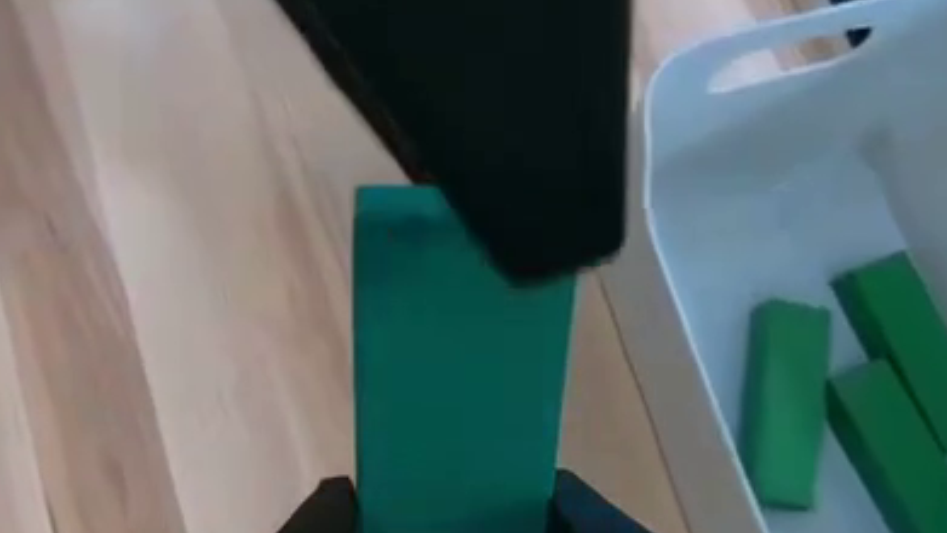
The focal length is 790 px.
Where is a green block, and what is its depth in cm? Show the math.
Pixel: (894, 454)
Edge pixels: (870, 490), (942, 449)
Span in pixels = √((942 − 870)² + (490 − 449)²) = 83 px
Actual span ≈ 2.8 cm
Distance = focal length × actual span / span in pixels = 790 × 2.8 / 83 = 26.7 cm
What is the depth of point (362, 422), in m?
0.090
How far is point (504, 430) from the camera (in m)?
0.090
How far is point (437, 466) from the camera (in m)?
0.092
